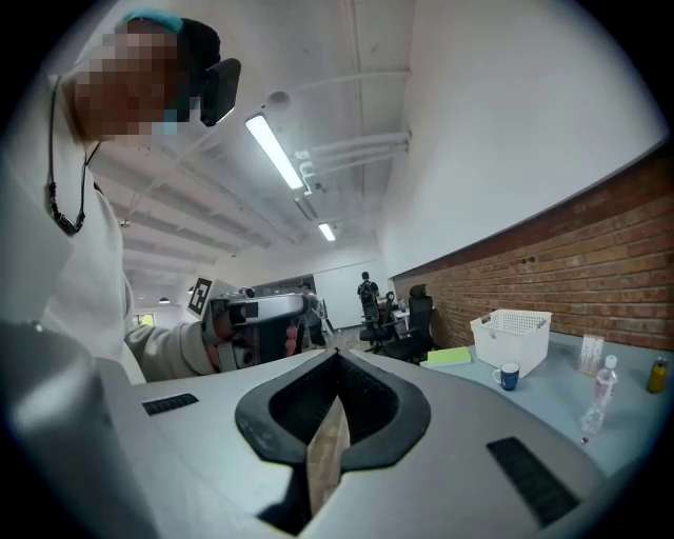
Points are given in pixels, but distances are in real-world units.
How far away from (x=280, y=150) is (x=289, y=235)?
3375 millimetres

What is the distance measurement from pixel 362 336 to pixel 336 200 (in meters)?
2.341

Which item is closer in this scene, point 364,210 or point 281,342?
point 281,342

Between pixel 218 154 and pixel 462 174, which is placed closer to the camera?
pixel 462 174

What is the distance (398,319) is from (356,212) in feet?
8.551

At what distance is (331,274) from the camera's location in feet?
17.200

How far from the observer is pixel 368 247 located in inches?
202.88

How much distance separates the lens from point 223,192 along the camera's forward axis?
2243mm

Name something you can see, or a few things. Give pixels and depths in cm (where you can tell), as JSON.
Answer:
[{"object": "clear water bottle", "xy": [598, 395]}, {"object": "blue cup", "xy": [509, 376]}, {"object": "green notepad", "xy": [454, 356], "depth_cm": 70.7}, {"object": "white mesh basket", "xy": [513, 334]}]

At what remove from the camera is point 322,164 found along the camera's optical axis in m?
1.756

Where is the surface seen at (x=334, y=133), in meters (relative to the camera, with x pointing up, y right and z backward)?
(1.687, -0.038, -1.595)

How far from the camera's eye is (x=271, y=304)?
0.185 meters

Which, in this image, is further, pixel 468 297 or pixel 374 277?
pixel 374 277

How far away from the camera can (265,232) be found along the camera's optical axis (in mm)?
4401

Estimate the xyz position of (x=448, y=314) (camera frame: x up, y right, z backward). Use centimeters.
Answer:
(-58.0, 144.9, -179.5)

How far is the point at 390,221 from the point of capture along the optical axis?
3.236 meters

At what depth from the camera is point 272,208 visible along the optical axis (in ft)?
10.858

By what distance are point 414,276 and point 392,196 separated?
1.572 m
